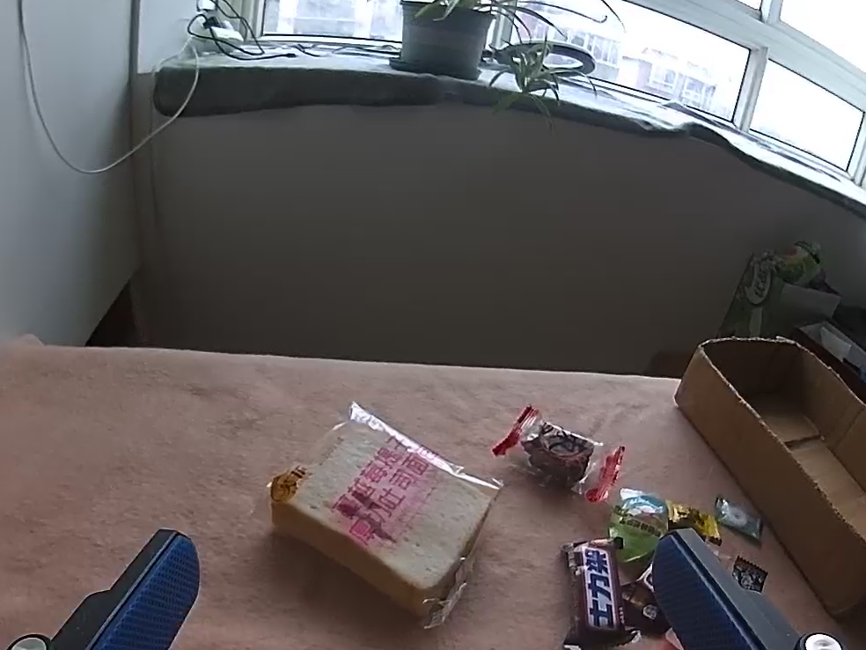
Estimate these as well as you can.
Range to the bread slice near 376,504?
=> 28.7cm.
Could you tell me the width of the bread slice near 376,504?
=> 10.6cm.
